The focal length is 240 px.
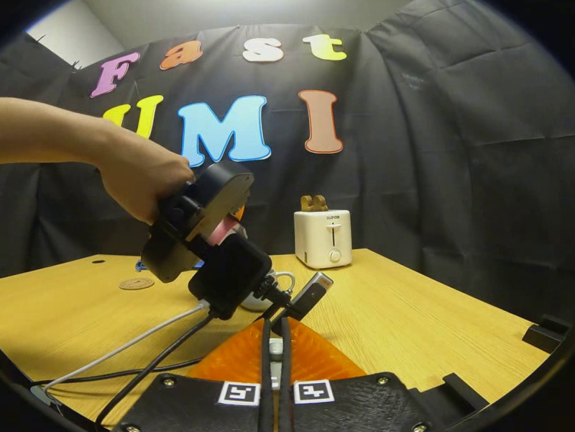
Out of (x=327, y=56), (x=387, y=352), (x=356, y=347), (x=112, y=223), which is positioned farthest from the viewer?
(x=327, y=56)

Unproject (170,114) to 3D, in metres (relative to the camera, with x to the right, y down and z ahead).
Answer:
(-0.450, -0.461, 0.729)

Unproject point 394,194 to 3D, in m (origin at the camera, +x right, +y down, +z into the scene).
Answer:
(0.384, -0.087, 0.747)

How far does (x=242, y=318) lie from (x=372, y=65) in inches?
45.45

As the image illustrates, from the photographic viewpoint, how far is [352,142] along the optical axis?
0.806m

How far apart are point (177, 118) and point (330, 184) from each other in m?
0.653

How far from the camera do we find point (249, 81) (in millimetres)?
773

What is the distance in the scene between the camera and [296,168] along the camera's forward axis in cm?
78.1

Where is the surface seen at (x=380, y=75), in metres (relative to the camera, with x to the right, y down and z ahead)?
(0.417, -0.692, 0.752)

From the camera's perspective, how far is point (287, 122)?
0.779 m

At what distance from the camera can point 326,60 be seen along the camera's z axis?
805 millimetres

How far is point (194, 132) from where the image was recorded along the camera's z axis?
0.739 meters

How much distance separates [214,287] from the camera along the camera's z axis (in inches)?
6.46

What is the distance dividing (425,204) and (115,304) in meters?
0.880

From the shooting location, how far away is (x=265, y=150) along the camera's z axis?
76.6 centimetres

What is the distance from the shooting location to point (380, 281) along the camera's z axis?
1.372 feet

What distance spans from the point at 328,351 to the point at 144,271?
1.999 feet

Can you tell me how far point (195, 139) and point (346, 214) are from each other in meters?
0.600

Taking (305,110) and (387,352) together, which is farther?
(305,110)

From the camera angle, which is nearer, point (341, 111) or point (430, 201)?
point (430, 201)

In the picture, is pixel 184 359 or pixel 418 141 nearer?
pixel 184 359

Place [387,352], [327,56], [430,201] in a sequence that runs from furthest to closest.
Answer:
1. [327,56]
2. [430,201]
3. [387,352]

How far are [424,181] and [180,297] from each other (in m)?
0.786
